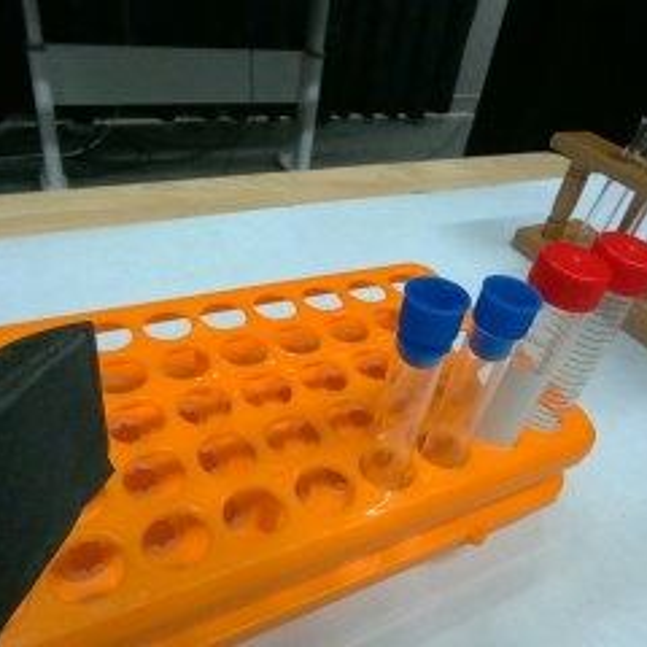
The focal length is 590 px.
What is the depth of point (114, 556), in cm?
15.3
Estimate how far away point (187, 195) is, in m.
0.460
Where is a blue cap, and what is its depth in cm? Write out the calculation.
Pixel: (435, 303)
Endpoints: (421, 367), (441, 278)
Size in pixels = √((441 - 421)² + (367 - 278)²) = 91 px
Actual size ≈ 2.3 cm
Distance from the camera = focal length · actual size / size in pixels = 590 · 2.3 / 91 = 14.9 cm
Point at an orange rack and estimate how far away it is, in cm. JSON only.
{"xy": [235, 529], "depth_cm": 16.7}
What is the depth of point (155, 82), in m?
1.599
